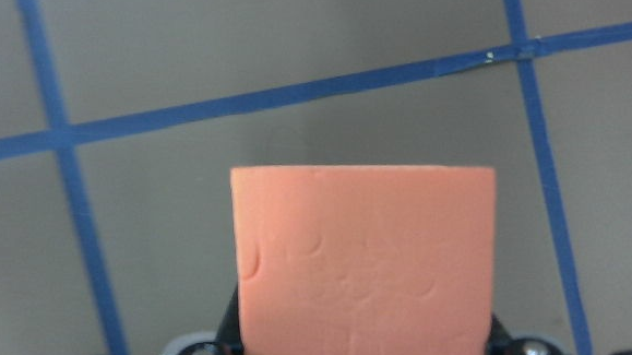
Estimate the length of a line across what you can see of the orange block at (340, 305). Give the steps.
Real size ≈ 5.6 cm
Edge pixels: (240, 305), (490, 305)
Size in pixels = 490 − 240 = 250 px
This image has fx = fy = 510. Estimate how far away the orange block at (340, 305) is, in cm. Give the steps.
Distance = focal length × real size ÷ size in pixels = 510 × 5.6 ÷ 250 = 11.4 cm
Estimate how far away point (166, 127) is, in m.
0.25
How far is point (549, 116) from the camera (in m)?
0.27
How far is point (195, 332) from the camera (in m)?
0.25
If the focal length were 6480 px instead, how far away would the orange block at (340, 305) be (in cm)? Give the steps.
Distance = focal length × real size ÷ size in pixels = 6480 × 5.6 ÷ 250 = 145.2 cm
